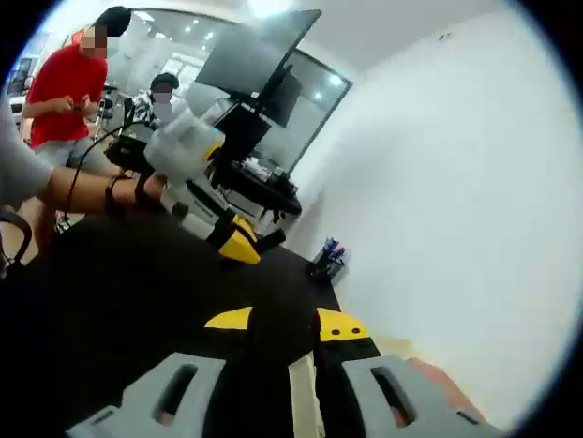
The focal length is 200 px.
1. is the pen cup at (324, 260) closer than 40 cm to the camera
no
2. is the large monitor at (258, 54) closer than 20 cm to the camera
no
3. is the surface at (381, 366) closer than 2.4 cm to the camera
no
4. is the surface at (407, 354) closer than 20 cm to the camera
no
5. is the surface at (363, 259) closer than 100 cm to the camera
yes
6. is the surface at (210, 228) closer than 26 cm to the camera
yes
